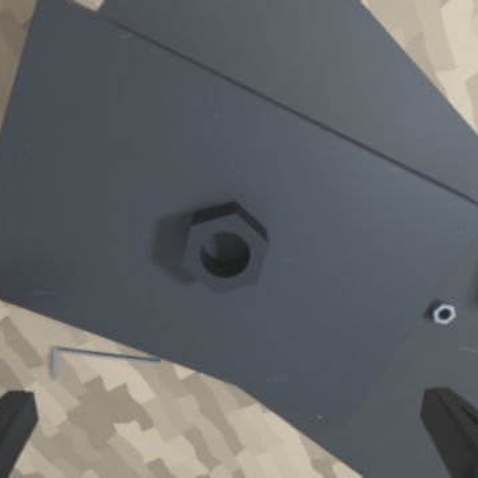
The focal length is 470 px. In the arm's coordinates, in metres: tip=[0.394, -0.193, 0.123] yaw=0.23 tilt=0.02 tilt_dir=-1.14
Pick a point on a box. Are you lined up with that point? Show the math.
Box: at (179, 150)
Where the gripper would land: (231, 228)
Offset right in the image ≈ -0.025 m
Offset up in the image ≈ 0.034 m
Image right, in the arm's axes = (cos(yaw), sin(yaw)) = (cos(0.23), sin(0.23)) = (0.974, 0.228)
Image up, in the arm's axes = (-sin(yaw), cos(yaw)) = (-0.228, 0.974)
Move = offset right × image right + offset up × image up = -0.025 × (0.974, 0.228) + 0.034 × (-0.228, 0.974) = (-0.032, 0.027) m
Goal = tip + move = (0.394, -0.193) + (-0.032, 0.027) = (0.362, -0.166) m
Length of the move = √((-0.032)² + 0.027²) = 0.042 m
Lined up (within 0.02 m)? 0.042 ≥ 0.02, so no
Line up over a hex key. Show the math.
Hex key: at (94, 355)
Where the gripper would land: (231, 228)
Offset right in the image ≈ -0.089 m
Offset up in the image ≈ -0.108 m
Image right, in the arm's axes = (cos(yaw), sin(yaw)) = (cos(0.23), sin(0.23)) = (0.974, 0.228)
Image up, in the arm's axes = (-sin(yaw), cos(yaw)) = (-0.228, 0.974)
Move = offset right × image right + offset up × image up = -0.089 × (0.974, 0.228) + (-0.108) × (-0.228, 0.974) = (-0.062, -0.125) m
Goal = tip + move = (0.394, -0.193) + (-0.062, -0.125) = (0.332, -0.318) m
Length of the move = √((-0.062)² + (-0.125)²) = 0.140 m
Lined up to begin with (within 0.02 m)? 0.140 ≥ 0.02, so no
